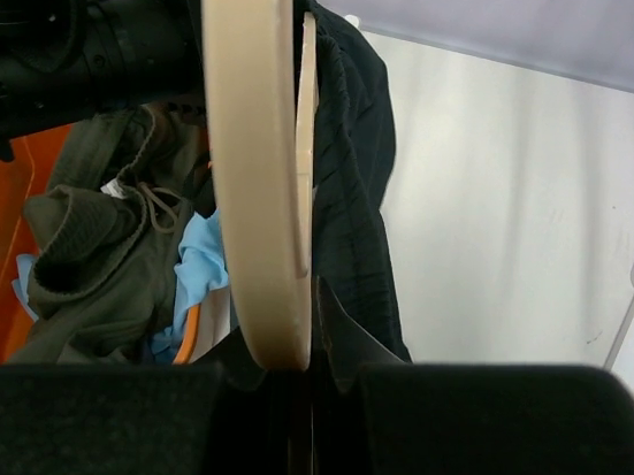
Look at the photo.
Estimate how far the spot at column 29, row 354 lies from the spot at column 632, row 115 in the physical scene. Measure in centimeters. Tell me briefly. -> Looks like 83.1 centimetres.
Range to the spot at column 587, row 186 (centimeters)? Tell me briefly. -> Its depth is about 62.6 centimetres.
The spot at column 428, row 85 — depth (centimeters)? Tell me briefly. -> Looks like 69.7 centimetres.
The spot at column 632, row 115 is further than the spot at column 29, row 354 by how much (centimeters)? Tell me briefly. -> Around 29.1 centimetres deeper.
